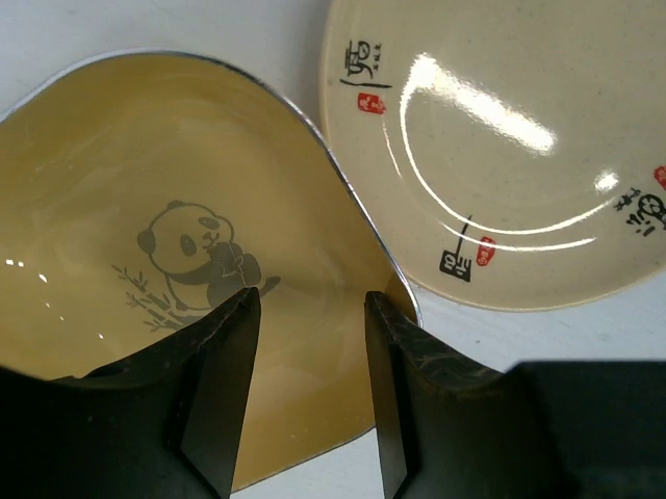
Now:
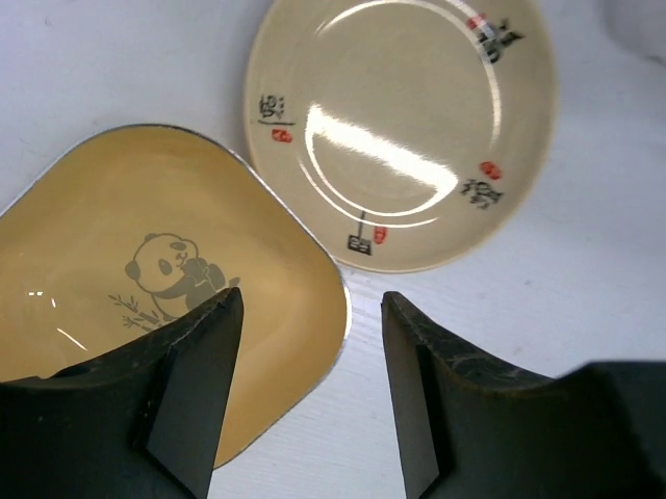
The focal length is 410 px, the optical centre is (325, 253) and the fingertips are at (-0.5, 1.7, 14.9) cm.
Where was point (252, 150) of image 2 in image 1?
[326, 123]
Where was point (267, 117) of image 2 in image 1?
[354, 75]
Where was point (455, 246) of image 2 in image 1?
[591, 284]
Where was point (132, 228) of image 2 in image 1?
[152, 188]
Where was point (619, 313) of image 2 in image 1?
out of view
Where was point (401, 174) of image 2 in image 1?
[532, 174]
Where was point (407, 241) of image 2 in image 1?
[523, 269]
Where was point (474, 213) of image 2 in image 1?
[628, 239]
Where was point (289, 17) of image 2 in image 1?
out of view
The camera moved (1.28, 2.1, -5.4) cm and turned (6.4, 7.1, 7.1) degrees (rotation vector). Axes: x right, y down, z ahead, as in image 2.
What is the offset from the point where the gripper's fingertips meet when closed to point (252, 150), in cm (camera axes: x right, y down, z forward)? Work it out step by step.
Match in image 1: (326, 123)
Lens distortion: small
Without the rotation = (326, 123) rotated by (-6.4, -7.1, -7.1) degrees = (263, 175)
Disparity in y = 175 - 150 = 25 px
Pixels from centre = 175 - 253 = -78 px
Depth = (focal length * move down - pixels from centre * move ahead) / disparity = (410 * 2.1 - (-78) * (-5.4)) / 25 = (861 - 421.2) / 25 = 439.8 / 25 = 17.6 cm
Right of the camera = (x - centre x) * depth / focal length = (252 - 325) * 17.6 / 410 = -3.1 cm
Down from the camera = (y - centre y) * depth / focal length = (150 - 253) * 17.6 / 410 = -4.4 cm
From the fingertips = (right, down, depth) - fingertips = (-3.1, -4.4, 17.6) - (-0.5, 1.7, 14.9) = (-2.6, -6.1, 2.7) cm
Between the fingers? no
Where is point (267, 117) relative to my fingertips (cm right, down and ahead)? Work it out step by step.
Match in image 1: (354, 75)
Lens distortion: small
Without the rotation = (354, 75) rotated by (-6.4, -7.1, -7.1) degrees = (284, 128)
Disparity in x = 284 - 267 = 17 px
Pixels from centre = 284 - 325 = -41 px
Depth = (focal length * move right - pixels from centre * move ahead) / disparity = (410 * 1.28 - (-41) * (-5.4)) / 17 = (524.8 - 221.4) / 17 = 303.4 / 17 = 17.8 cm
Right of the camera = (x - centre x) * depth / focal length = (267 - 325) * 17.8 / 410 = -2.5 cm
Down from the camera = (y - centre y) * depth / focal length = (117 - 253) * 17.8 / 410 = -5.9 cm
From the fingertips = (right, down, depth) - fingertips = (-2.5, -5.9, 17.8) - (-0.5, 1.7, 14.9) = (-2.0, -7.6, 2.9) cm
Between the fingers? no
